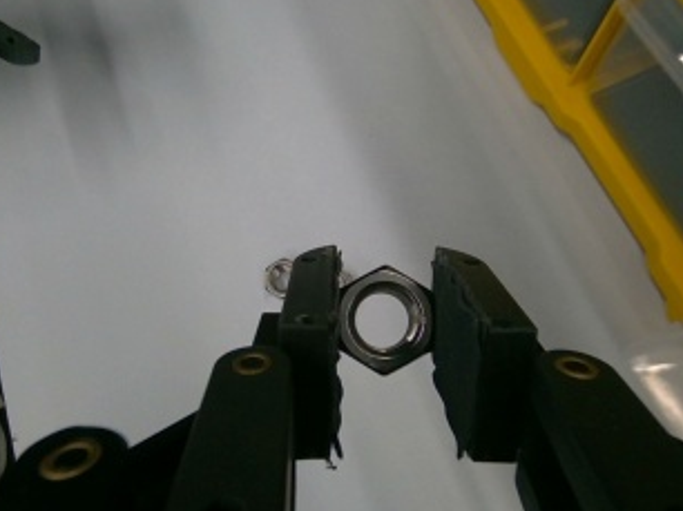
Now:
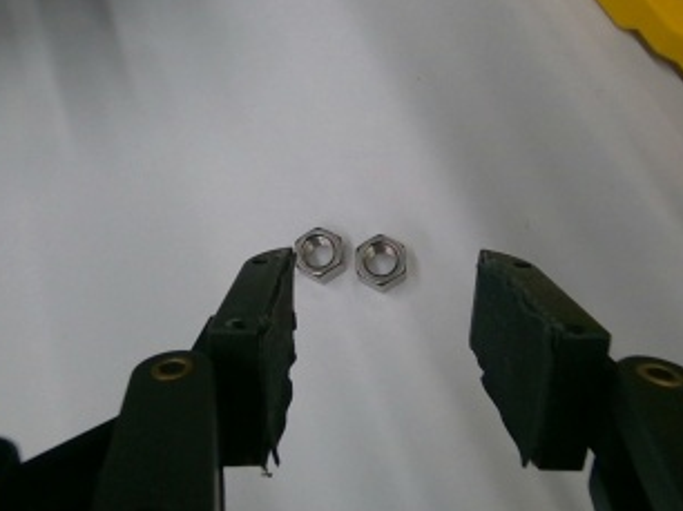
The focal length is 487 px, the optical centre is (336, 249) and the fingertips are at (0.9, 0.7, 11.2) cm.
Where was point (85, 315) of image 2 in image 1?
[93, 324]
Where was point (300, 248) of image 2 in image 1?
[269, 275]
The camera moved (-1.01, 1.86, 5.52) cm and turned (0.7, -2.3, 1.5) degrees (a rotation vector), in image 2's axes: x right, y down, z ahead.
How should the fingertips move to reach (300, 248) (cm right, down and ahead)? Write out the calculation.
Same point in image 1: (269, 275)
Lens distortion: small
With the camera's turn undone = (269, 275) rotated by (-0.7, 2.3, -1.5) degrees = (290, 282)
Parallax in y = 282 - 248 = 34 px
Pixels from centre = 282 - 249 = 33 px
Depth = (focal length * move down - pixels from centre * move ahead) / parallax = (487 * 1.86 - 33 * 5.52) / 34 = (905.82 - 182.16) / 34 = 723.66 / 34 = 21.3 cm
Right of the camera = (x - centre x) * depth / focal length = (300 - 336) * 21.3 / 487 = -1.6 cm
Down from the camera = (y - centre y) * depth / focal length = (248 - 249) * 21.3 / 487 = 0.0 cm
From the fingertips = (right, down, depth) - fingertips = (-1.6, 0.0, 21.3) - (0.9, 0.7, 11.2) = (-2.5, -0.7, 10.1) cm
Would the fingertips close on that exact spot? no
